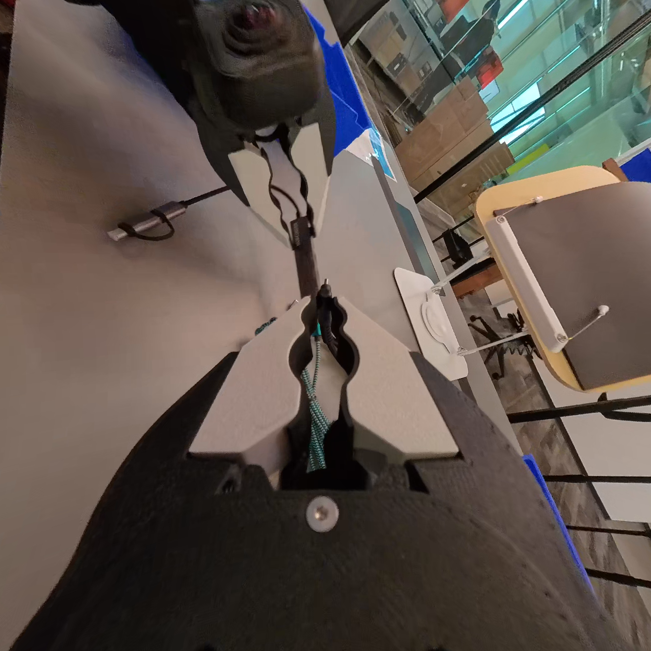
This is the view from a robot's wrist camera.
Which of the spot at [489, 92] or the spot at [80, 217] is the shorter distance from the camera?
the spot at [80, 217]

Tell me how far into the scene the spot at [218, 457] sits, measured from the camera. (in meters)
roughly 0.063 m

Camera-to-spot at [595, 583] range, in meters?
roughly 2.461 m

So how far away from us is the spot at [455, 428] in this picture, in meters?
roughly 0.069 m

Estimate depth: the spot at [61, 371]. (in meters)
roughly 0.162 m

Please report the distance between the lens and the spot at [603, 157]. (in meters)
roughly 3.684 m

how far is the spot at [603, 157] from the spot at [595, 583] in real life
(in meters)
roughly 4.927 m

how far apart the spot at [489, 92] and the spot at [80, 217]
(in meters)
roughly 6.613 m

